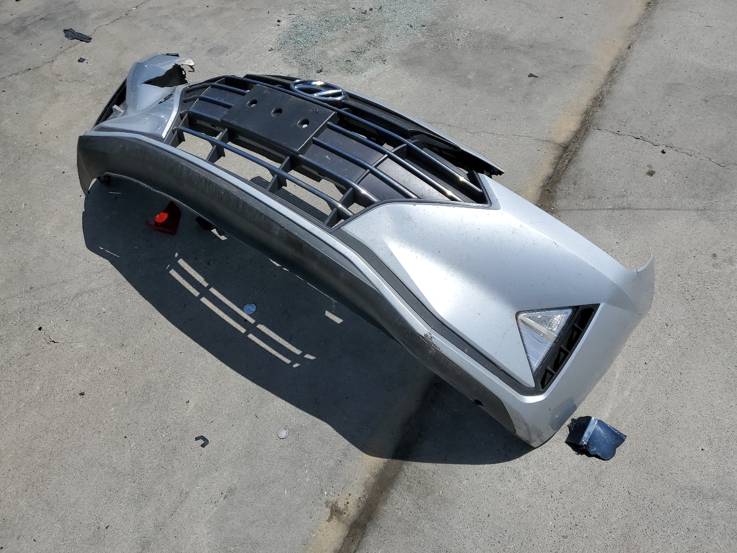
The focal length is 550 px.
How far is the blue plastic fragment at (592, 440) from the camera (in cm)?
122.7
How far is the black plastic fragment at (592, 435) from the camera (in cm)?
122.7
